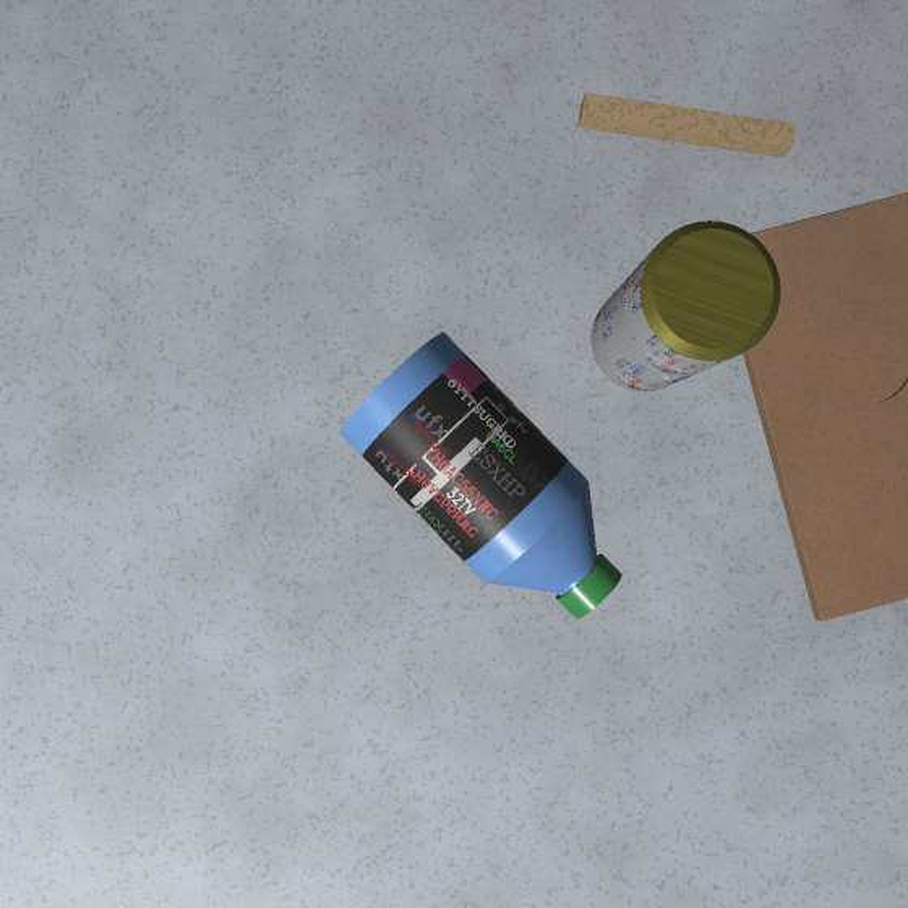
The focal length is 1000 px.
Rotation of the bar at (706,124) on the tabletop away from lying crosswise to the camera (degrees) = 8°
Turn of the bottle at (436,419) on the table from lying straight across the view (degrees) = 46°
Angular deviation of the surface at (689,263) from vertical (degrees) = 90°
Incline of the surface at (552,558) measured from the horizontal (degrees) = 39°
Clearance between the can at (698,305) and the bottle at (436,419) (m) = 0.05 metres
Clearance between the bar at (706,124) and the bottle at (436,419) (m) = 0.13 metres
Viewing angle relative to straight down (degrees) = 2°
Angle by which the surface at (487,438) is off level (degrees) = 21°
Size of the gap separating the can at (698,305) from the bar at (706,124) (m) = 0.08 metres
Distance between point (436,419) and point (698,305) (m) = 0.12 metres
